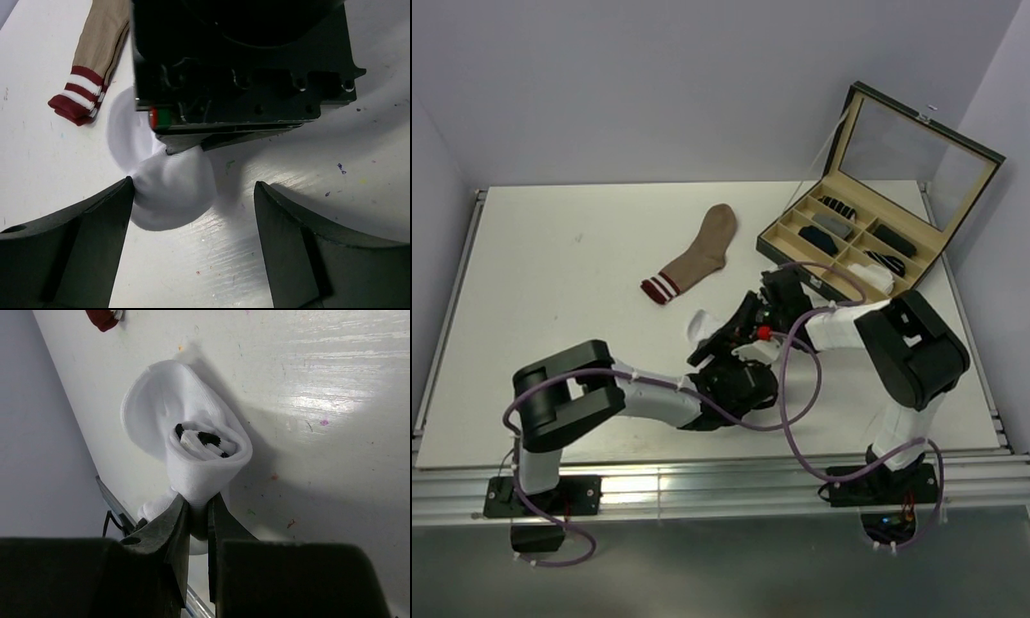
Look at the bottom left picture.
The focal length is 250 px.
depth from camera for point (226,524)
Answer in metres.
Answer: 0.090 metres.
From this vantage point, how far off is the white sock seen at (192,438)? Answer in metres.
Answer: 0.124 metres.
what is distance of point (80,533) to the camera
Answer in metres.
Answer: 0.740 metres.
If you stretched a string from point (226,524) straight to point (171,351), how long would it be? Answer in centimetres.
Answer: 11.7 centimetres.
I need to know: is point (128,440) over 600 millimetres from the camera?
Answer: No.
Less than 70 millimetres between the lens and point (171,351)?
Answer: No.
